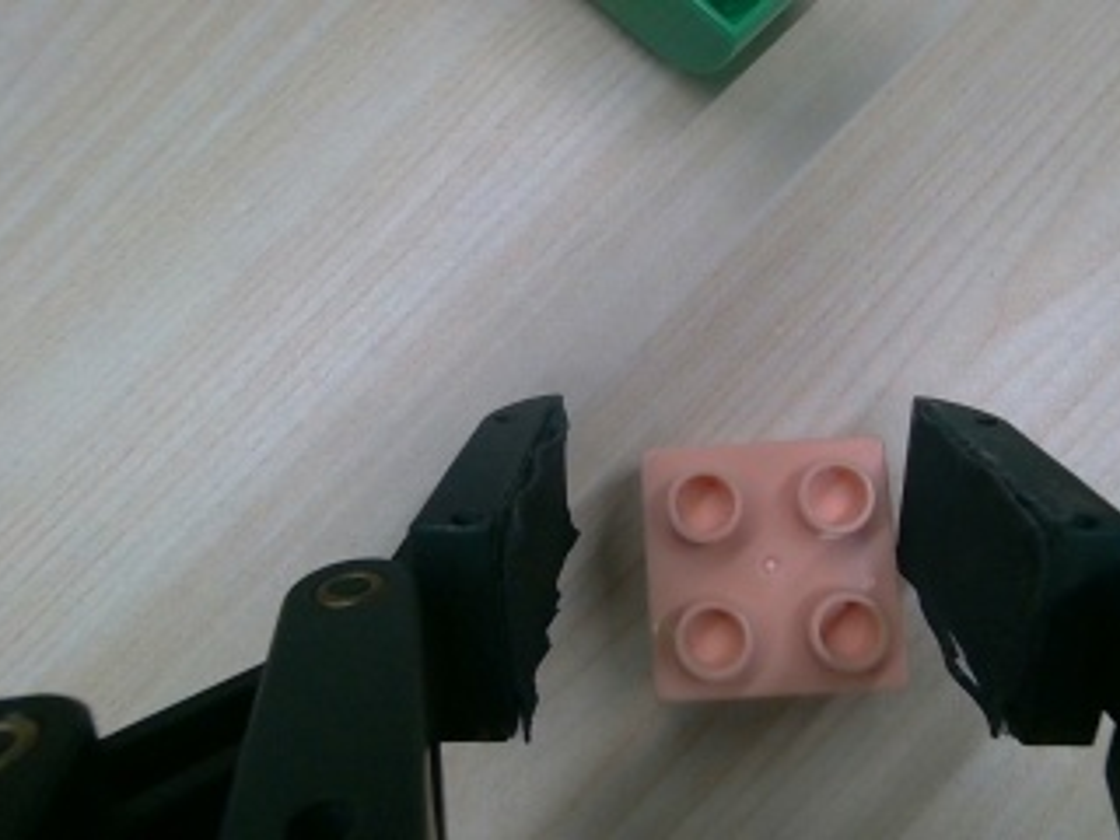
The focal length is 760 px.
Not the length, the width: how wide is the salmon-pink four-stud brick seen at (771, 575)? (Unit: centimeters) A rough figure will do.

3

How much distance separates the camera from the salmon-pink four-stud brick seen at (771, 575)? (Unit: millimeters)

92

